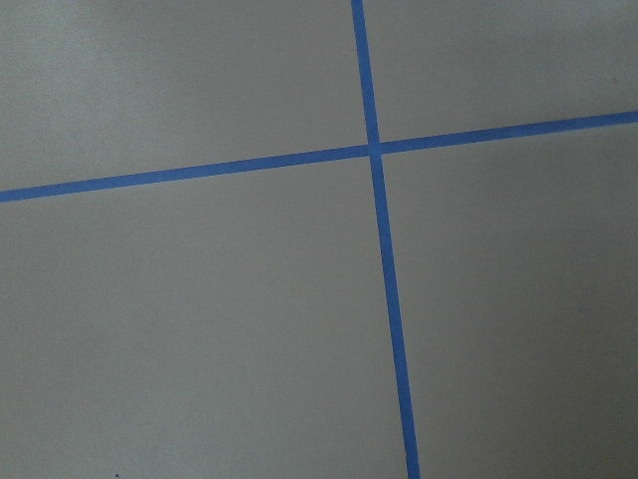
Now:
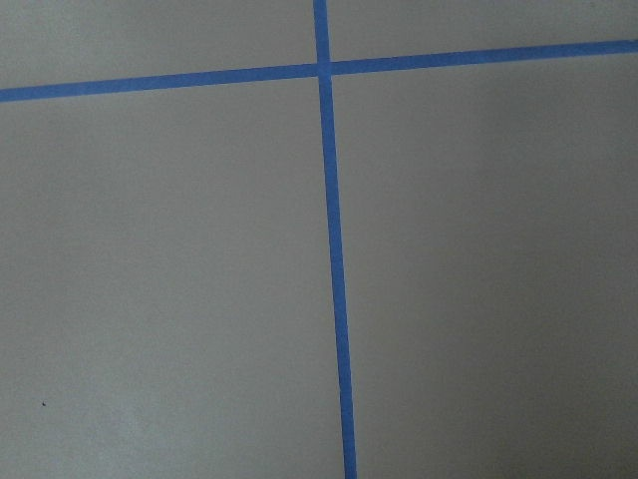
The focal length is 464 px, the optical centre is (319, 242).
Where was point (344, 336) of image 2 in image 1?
[407, 398]
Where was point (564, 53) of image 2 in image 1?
[594, 122]
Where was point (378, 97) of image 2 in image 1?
[425, 171]
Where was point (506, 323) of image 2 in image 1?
[567, 379]
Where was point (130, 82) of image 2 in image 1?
[202, 169]
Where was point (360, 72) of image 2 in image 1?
[407, 150]
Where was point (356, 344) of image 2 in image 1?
[419, 406]
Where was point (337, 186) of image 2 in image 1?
[392, 252]
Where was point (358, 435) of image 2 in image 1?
out of view
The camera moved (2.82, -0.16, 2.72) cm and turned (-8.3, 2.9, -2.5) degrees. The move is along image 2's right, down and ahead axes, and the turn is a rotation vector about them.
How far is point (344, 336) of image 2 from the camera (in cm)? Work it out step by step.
Same point in image 1: (407, 398)
Lens distortion: small
Corrected for the turn = (407, 398) rotated by (8.3, -2.9, 2.5) degrees = (375, 328)
Disparity in x = 375 - 344 = 31 px
Pixels from centre = 375 - 319 = 56 px
Depth = (focal length * move right - pixels from centre * move ahead) / disparity = (464 * 2.82 - 56 * 2.72) / 31 = (1308.48 - 152.32) / 31 = 1156.16 / 31 = 37.3 cm
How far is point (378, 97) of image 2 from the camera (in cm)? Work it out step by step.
Same point in image 1: (425, 171)
Lens distortion: small
Corrected for the turn = (425, 171) rotated by (8.3, -2.9, 2.5) degrees = (408, 106)
Disparity in x = 408 - 378 = 30 px
Pixels from centre = 408 - 319 = 89 px
Depth = (focal length * move right - pixels from centre * move ahead) / disparity = (464 * 2.82 - 89 * 2.72) / 30 = (1308.48 - 242.08) / 30 = 1066.4 / 30 = 35.5 cm
